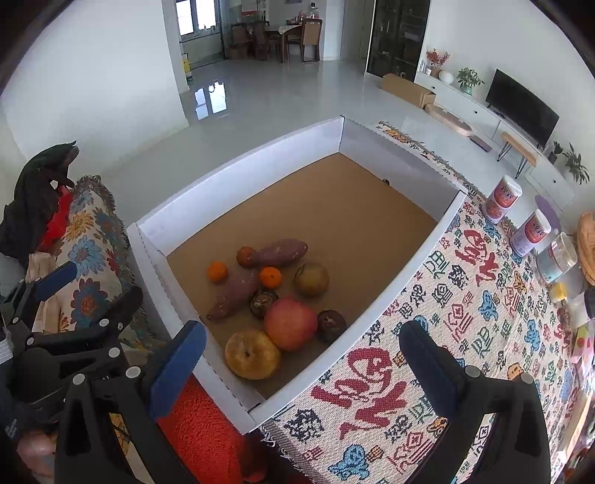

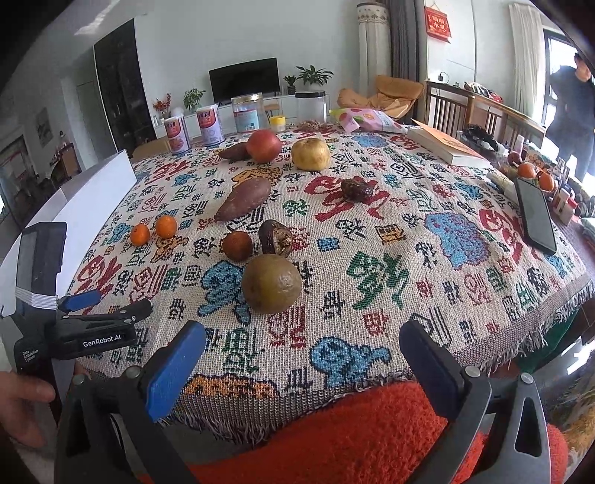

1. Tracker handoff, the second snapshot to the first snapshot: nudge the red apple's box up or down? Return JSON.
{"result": "down"}
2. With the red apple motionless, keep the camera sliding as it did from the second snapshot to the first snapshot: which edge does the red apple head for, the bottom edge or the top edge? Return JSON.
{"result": "the bottom edge"}
